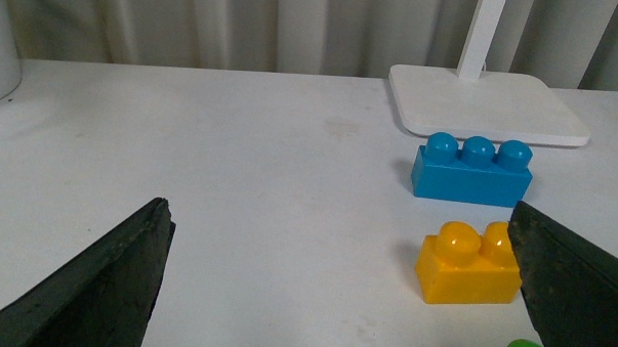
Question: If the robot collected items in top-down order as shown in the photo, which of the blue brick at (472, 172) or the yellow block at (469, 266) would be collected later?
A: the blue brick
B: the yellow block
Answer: B: the yellow block

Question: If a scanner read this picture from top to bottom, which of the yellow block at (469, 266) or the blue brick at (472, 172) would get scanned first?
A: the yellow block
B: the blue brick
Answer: B: the blue brick

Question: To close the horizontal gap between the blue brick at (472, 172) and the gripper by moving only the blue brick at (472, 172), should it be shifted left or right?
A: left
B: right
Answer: A: left

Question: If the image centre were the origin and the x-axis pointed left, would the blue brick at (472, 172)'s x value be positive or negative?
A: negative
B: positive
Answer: A: negative

